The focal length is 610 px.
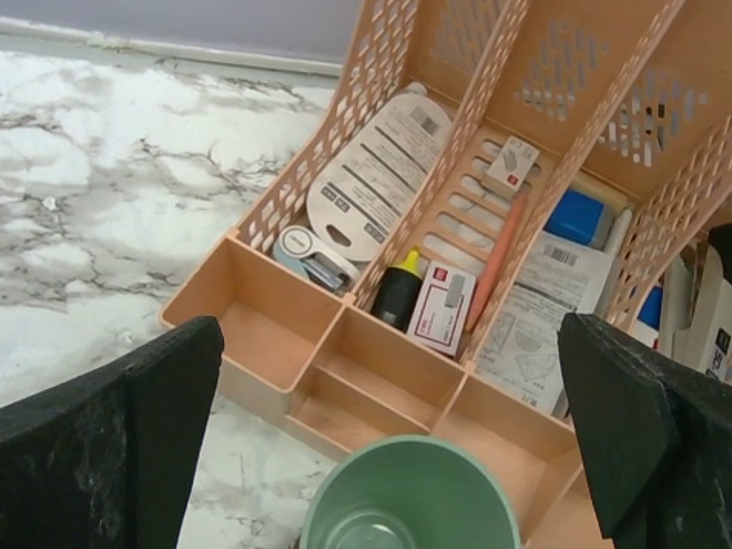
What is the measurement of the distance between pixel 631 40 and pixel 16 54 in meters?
0.488

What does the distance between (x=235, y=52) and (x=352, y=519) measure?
0.404 meters

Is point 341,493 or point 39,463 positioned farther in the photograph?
point 341,493

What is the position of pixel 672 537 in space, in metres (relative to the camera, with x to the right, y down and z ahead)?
(0.045, 0.039, 0.086)

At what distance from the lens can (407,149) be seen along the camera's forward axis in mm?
490

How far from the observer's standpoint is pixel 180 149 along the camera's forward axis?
0.492m

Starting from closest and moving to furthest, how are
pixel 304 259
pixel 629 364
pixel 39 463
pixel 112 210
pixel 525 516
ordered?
1. pixel 39 463
2. pixel 629 364
3. pixel 525 516
4. pixel 304 259
5. pixel 112 210

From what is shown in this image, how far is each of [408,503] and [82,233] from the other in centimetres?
29.7

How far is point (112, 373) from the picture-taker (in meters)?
0.108

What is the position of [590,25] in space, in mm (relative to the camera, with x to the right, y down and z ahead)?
(159, -177, 409)

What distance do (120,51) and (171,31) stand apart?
1.84 inches

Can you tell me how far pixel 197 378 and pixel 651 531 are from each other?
0.094m

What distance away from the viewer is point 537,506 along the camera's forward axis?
36.4cm

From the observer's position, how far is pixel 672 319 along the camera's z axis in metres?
0.430

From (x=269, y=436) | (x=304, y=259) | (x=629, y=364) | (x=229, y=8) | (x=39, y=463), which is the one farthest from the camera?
(x=229, y=8)

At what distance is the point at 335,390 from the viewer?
373mm

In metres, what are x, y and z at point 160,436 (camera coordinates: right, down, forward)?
(-0.038, 0.030, 0.116)

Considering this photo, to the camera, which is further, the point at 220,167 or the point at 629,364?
the point at 220,167

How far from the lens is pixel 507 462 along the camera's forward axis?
0.389m

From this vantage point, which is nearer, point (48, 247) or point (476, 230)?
point (48, 247)

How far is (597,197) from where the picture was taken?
49.7 centimetres

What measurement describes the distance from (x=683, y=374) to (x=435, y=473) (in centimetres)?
19.6

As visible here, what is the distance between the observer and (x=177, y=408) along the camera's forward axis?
124 millimetres
